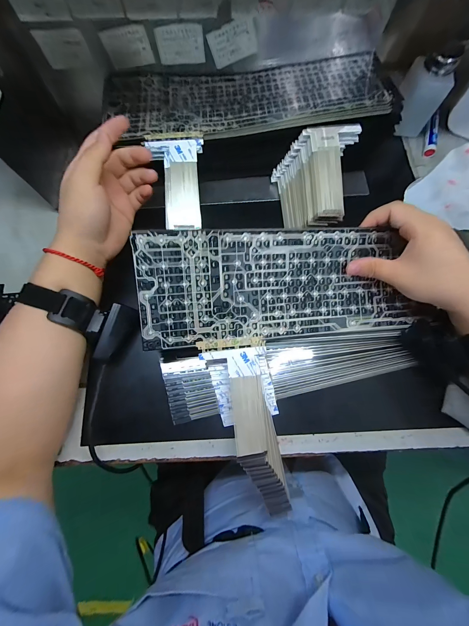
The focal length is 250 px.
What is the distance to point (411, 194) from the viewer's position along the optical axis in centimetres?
38.2

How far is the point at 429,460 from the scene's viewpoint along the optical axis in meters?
0.446

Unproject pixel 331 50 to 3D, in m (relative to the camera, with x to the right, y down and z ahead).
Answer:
(0.139, -0.377, 0.355)

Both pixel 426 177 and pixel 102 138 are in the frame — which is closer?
pixel 102 138

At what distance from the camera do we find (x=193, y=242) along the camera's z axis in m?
0.249

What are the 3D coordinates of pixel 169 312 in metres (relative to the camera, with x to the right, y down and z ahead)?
(-0.068, -0.001, 0.257)

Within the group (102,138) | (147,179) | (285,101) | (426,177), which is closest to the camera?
(102,138)

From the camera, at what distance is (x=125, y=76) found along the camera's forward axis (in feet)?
1.150

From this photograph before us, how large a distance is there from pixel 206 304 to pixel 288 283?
0.315 feet

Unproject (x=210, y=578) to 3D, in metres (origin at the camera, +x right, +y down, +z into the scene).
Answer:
(-0.020, 0.215, 0.201)

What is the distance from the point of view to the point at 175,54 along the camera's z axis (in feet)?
1.104

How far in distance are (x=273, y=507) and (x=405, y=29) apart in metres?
0.787

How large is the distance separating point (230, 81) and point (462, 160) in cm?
35.3

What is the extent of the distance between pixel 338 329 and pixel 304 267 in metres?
0.084

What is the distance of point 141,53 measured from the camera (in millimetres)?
332

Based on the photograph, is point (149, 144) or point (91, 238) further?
point (149, 144)

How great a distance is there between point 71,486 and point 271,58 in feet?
2.459

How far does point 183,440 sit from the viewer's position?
28.7 centimetres

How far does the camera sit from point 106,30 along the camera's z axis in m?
0.310

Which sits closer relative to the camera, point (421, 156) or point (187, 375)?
point (187, 375)

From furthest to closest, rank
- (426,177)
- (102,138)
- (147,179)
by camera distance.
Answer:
1. (426,177)
2. (147,179)
3. (102,138)

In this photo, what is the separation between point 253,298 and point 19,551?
0.269 metres

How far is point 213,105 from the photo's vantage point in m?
0.337
